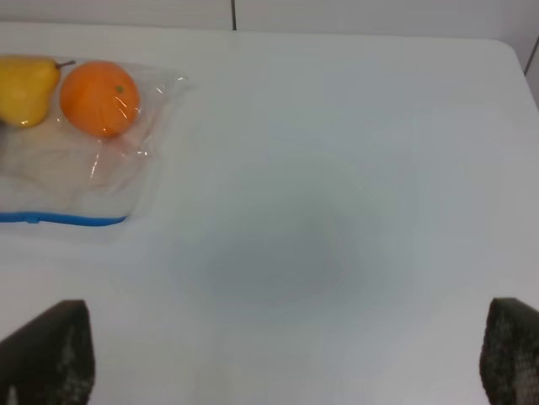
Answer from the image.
Q: How far does the hand need to go straight ahead to be even with the orange fruit at (99, 99)? Tell me briefly.
A: Approx. 398 millimeters.
Q: Is the orange fruit at (99, 99) on the gripper's right or left side? Tell me briefly.
A: From what I can see, left.
